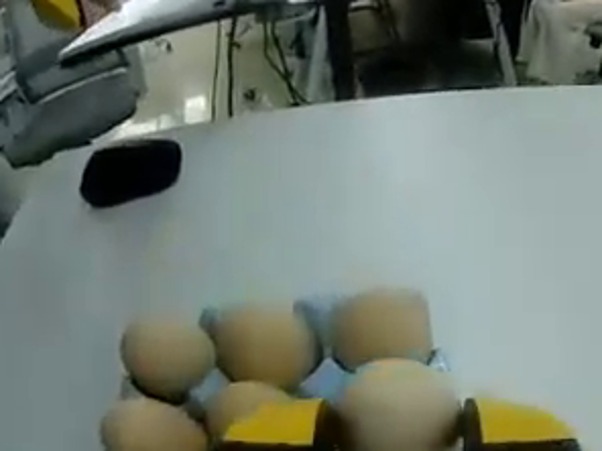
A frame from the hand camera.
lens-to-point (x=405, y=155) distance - 33.3 centimetres
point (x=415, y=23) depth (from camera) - 187.6 centimetres
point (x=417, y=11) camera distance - 181.8 centimetres
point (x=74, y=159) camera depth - 42.6 centimetres
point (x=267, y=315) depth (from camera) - 17.8 centimetres
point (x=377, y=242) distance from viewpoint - 26.6 centimetres
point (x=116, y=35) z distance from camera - 40.4 centimetres
